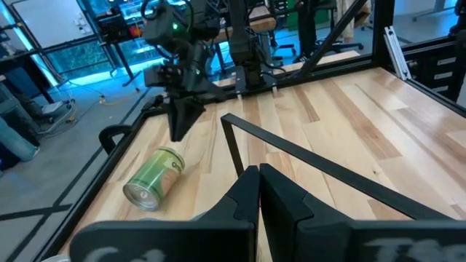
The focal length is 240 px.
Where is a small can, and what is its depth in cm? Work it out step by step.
Position in the image: (146, 188)
Edge pixels: (134, 204), (179, 154)
Apparent size = √((179 − 134)² + (204 − 154)²) = 67 px
Actual size ≈ 11.7 cm
Depth = focal length × actual size ÷ apparent size = 240 × 11.7 ÷ 67 = 41.9 cm
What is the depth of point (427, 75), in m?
0.681
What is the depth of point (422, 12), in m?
3.617
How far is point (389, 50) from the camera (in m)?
0.624
